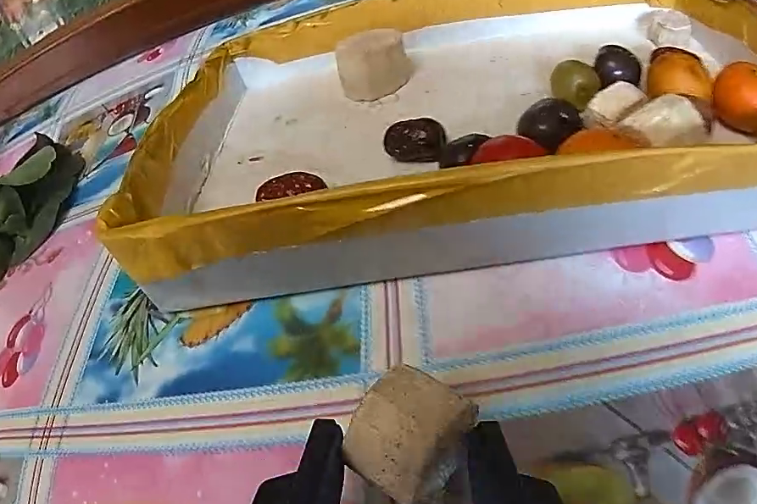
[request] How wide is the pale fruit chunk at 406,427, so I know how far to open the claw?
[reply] 0.027 m
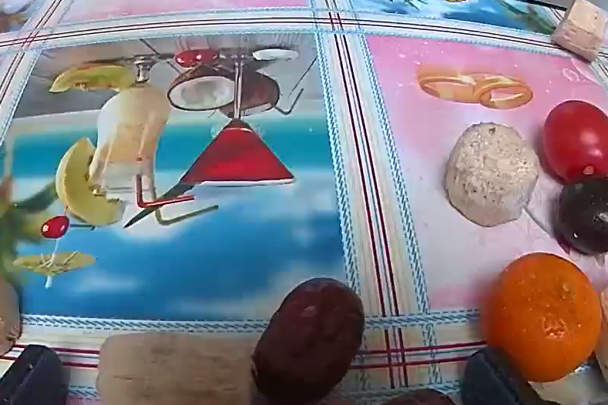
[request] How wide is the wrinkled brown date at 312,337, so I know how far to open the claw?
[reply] 0.021 m
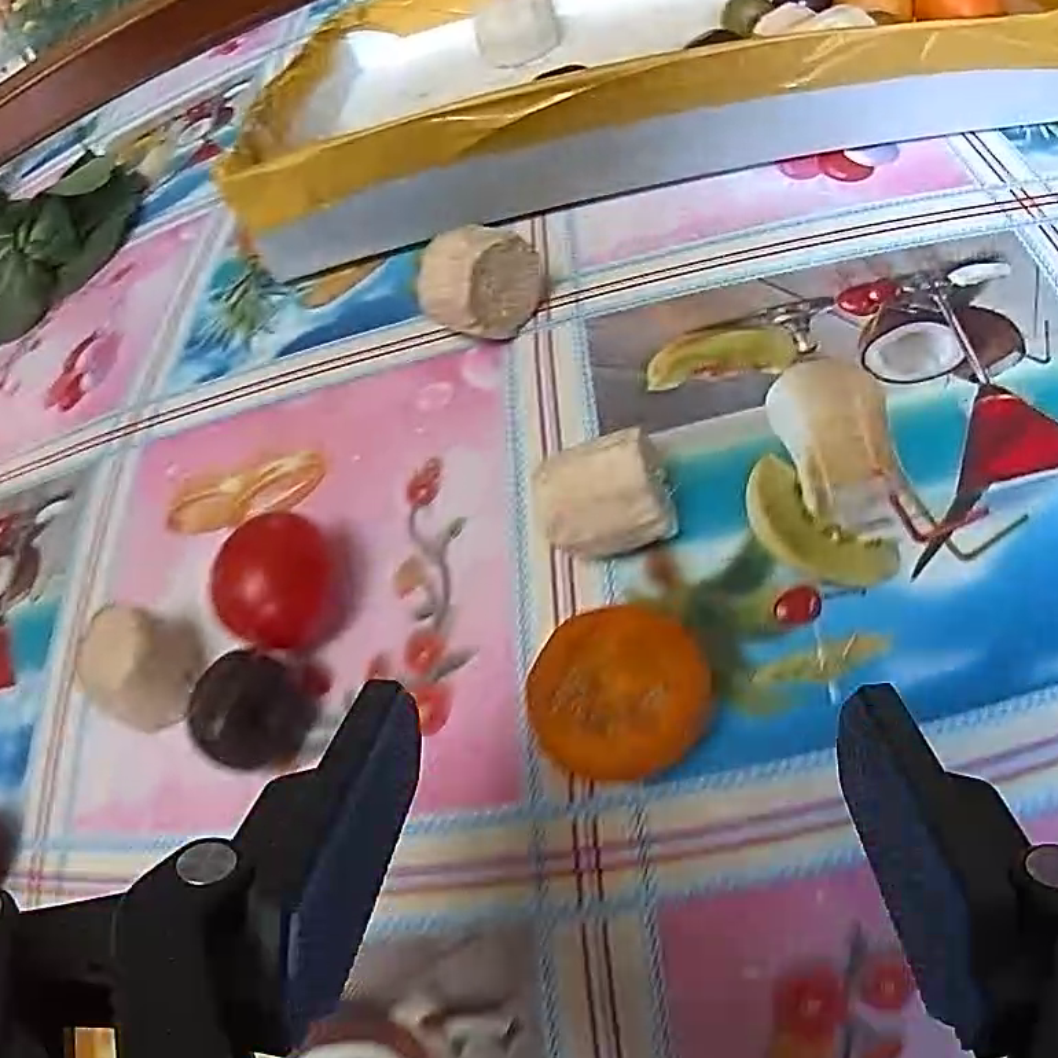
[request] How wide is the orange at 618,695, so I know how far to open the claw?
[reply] 0.031 m
